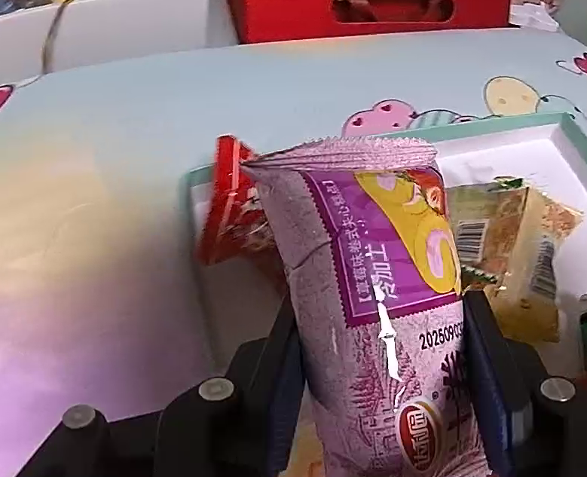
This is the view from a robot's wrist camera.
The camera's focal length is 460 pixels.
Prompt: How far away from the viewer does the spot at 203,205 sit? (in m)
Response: 0.272 m

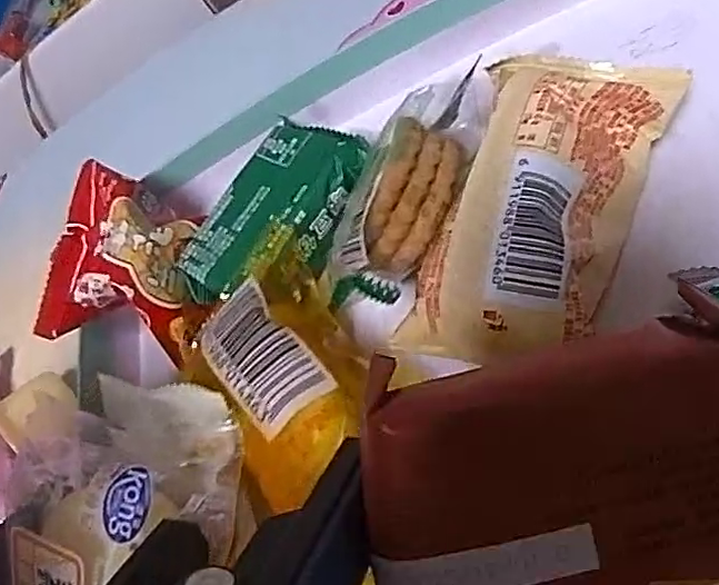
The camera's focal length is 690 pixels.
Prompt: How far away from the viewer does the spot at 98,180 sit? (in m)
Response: 0.253 m

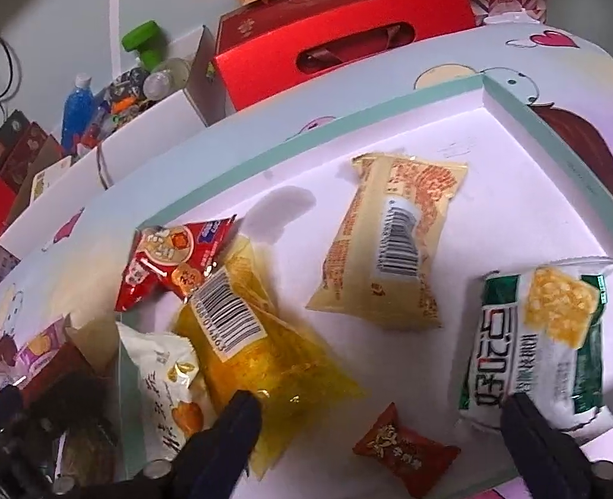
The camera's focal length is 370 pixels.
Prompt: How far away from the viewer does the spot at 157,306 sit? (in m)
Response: 0.252 m

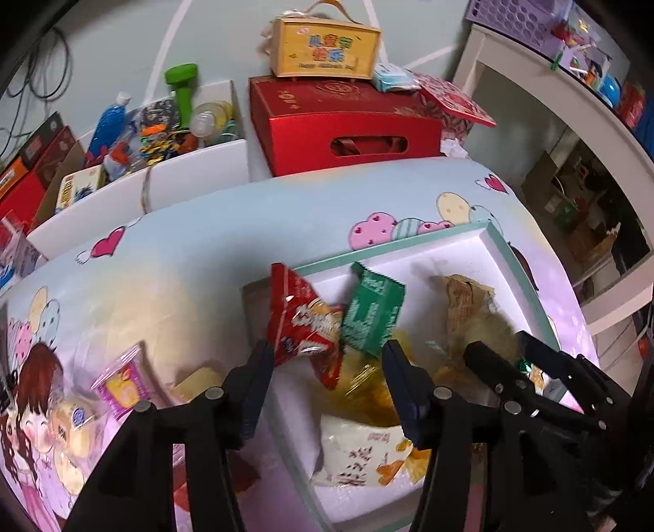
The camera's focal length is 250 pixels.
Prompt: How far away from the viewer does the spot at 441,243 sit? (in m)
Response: 0.256 m

